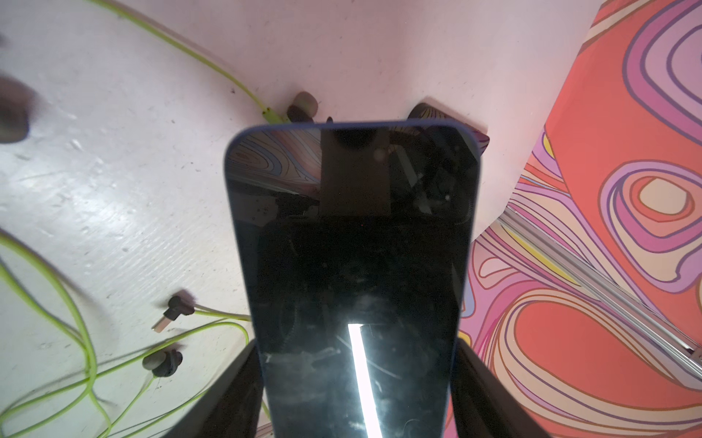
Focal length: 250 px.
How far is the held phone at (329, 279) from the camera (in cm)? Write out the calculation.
Physical size ~ 7.3 cm
Edges: (243, 279), (465, 279)
Size in pixels = 465 - 243 = 222 px
Distance from the camera = focal length * physical size / size in pixels = 250 * 7.3 / 222 = 8.2 cm
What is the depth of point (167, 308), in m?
0.15
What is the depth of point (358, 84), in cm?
13.7
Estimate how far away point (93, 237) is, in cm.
10.5
